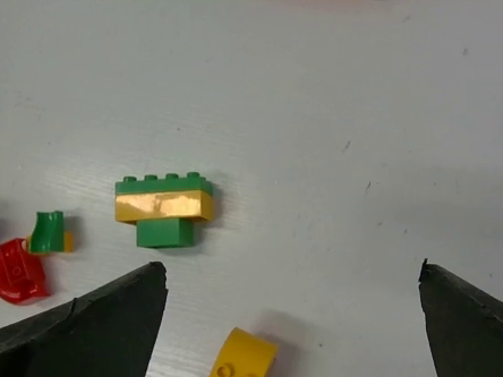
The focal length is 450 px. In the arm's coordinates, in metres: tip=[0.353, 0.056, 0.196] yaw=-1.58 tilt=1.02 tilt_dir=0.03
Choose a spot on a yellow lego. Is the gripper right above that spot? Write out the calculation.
Yellow lego: at (246, 357)
Where the gripper would land: (320, 280)
Gap right in the image ≈ -0.045 m
Gap up in the image ≈ -0.047 m
Image right, in the arm's axes = (cos(yaw), sin(yaw)) = (cos(-1.58), sin(-1.58)) = (-0.009, -1.000)
Image up, in the arm's axes = (-sin(yaw), cos(yaw)) = (1.000, -0.009)
Move = gap right × image right + gap up × image up = -0.045 × (-0.009, -1.000) + (-0.047) × (1.000, -0.009) = (-0.047, 0.045) m
Goal = tip + move = (0.353, 0.056) + (-0.047, 0.045) = (0.306, 0.101) m
Length of the move = √((-0.047)² + 0.045²) = 0.065 m
Lined up (within 0.02 m)? 0.065 ≥ 0.02, so no
